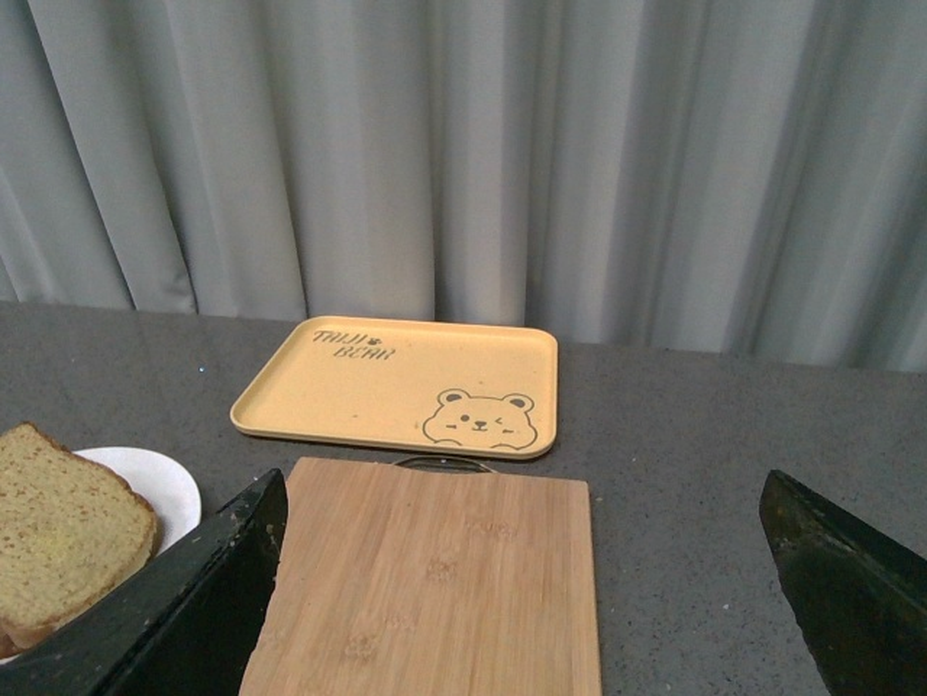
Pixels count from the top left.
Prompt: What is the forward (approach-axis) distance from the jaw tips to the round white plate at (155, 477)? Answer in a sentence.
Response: The round white plate at (155, 477) lies ahead of the gripper tips, along the gripper axis, by 26 cm.

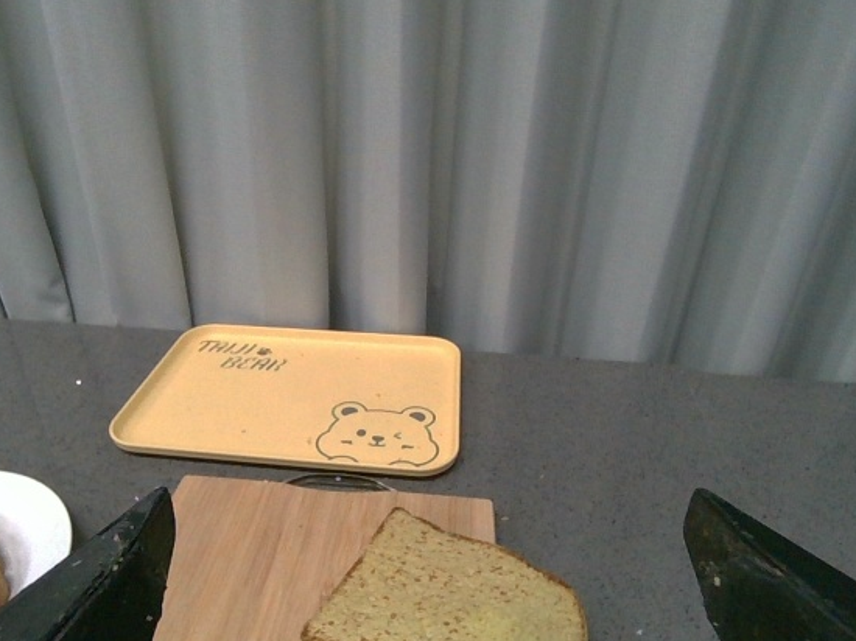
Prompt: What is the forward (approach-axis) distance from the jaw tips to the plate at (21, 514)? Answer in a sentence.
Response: The plate at (21, 514) lies ahead of the gripper tips, along the gripper axis, by 25 cm.

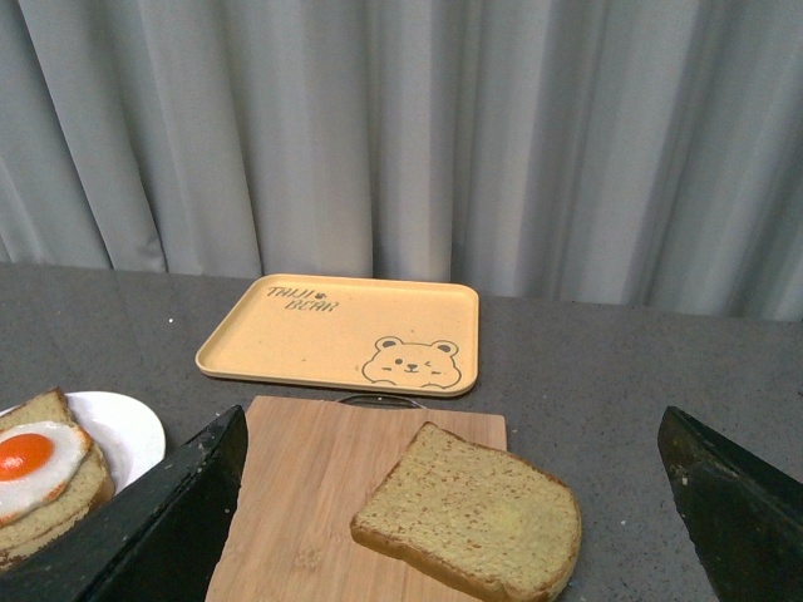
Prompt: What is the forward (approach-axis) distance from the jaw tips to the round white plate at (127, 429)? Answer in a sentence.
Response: The round white plate at (127, 429) lies ahead of the gripper tips, along the gripper axis, by 25 cm.

